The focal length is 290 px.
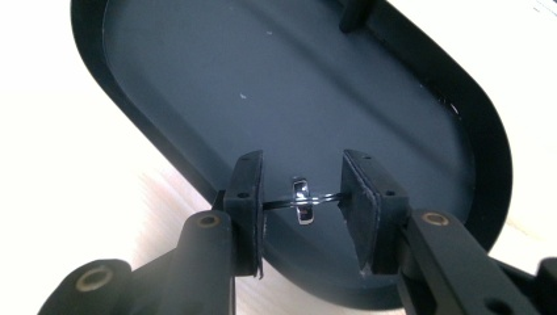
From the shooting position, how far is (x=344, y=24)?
0.191m

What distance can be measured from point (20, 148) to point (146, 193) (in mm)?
95

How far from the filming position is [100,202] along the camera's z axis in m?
0.189

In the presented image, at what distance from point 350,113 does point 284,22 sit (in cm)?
7.8

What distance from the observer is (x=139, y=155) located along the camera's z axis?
191mm

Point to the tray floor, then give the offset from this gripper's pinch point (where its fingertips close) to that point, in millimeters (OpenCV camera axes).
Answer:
(263,85), offset (-19, -55, 83)

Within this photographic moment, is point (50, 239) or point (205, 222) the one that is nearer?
point (205, 222)

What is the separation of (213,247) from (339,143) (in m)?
0.142

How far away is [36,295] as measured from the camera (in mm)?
184

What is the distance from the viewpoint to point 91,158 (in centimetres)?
19.2

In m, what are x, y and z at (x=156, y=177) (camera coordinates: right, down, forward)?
(-0.080, 0.014, 0.189)

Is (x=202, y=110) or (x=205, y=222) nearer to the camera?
(x=205, y=222)

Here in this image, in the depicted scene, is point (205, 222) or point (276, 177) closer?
point (205, 222)

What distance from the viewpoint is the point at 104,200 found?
0.189 meters

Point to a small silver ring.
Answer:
(302,200)

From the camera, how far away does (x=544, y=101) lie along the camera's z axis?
0.188 meters

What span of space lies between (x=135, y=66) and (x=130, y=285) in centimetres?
18.1

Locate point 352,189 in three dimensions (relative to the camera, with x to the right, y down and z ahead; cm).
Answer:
(2.5, 1.1, 9.4)

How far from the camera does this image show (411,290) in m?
0.068
